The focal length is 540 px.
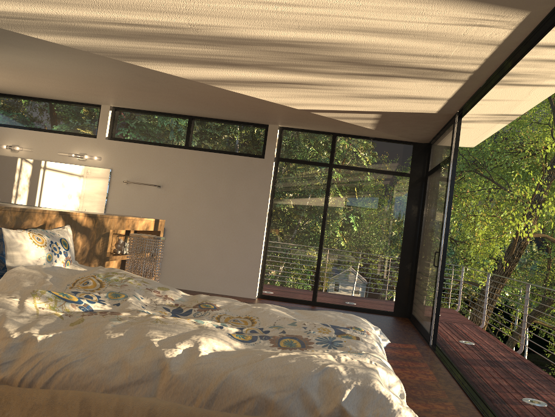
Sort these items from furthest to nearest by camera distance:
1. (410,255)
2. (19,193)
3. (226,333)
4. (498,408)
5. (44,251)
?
1. (19,193)
2. (410,255)
3. (498,408)
4. (44,251)
5. (226,333)

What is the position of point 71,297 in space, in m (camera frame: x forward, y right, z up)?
(2.36, -0.86, -0.37)

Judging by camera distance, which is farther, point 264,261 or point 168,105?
point 264,261

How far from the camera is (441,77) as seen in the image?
4.30m

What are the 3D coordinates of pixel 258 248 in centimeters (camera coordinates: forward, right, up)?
(764, -27, -56)

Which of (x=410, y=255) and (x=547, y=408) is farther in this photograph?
(x=410, y=255)

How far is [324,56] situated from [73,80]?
2869 mm

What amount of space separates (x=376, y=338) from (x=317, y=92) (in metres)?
2.64

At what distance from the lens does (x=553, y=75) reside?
4.31 meters

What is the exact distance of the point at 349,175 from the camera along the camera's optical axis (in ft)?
25.1

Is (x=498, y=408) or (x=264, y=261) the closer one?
(x=498, y=408)

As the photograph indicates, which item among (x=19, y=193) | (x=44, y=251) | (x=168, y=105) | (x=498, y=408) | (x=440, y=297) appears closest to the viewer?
(x=44, y=251)

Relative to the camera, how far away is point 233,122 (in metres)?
7.85

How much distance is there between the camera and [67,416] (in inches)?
67.5

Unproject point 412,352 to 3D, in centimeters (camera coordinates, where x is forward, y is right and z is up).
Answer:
(515, 131, -140)

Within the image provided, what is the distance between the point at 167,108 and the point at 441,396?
5.14m

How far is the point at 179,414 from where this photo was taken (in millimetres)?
1677

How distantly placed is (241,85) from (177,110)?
10.0 ft

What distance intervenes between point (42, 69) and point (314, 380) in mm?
4264

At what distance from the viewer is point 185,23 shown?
10.5 feet

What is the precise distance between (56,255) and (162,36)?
1455 mm

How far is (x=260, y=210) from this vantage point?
7.66m

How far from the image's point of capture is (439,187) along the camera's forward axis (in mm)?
6147
